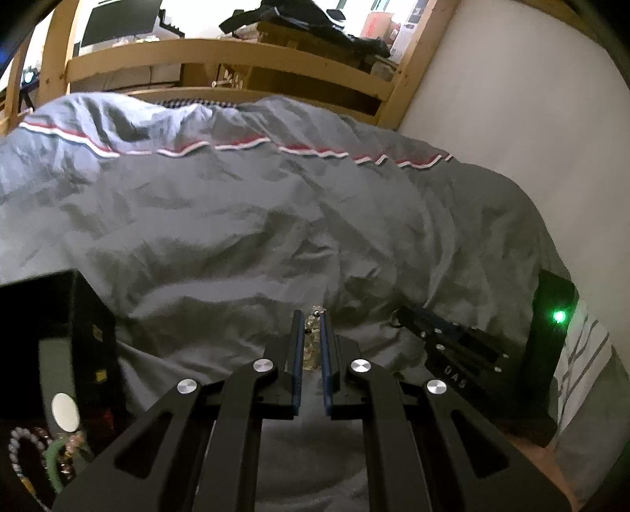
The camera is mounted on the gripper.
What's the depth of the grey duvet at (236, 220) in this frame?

216 millimeters.

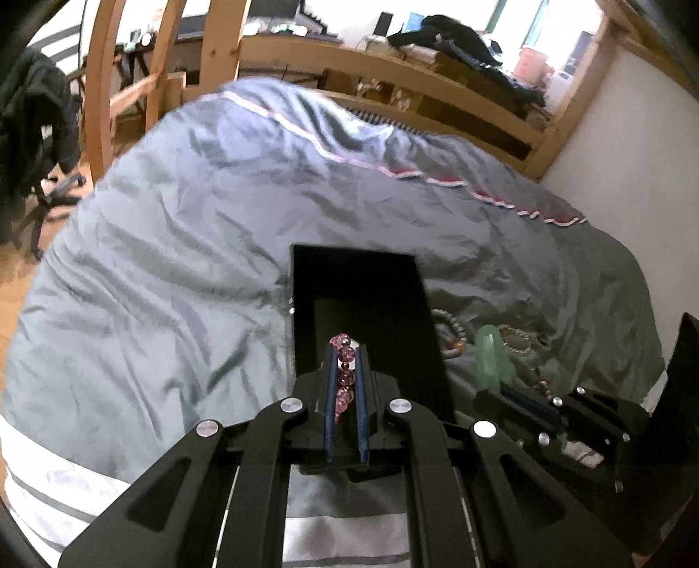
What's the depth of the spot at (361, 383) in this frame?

91 millimeters.

